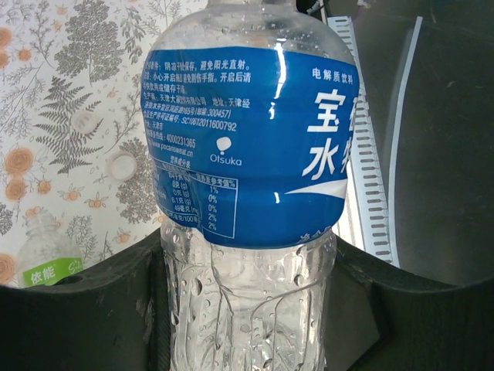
Which of the bottle at x=57, y=260 or the small whitish round cap at x=120, y=164 would a wiper moving upward from the image's bottom border reach sooner?
The bottle.
Would the small whitish round cap at x=120, y=164 have to move leftward in the picture to reach its centre?
No.
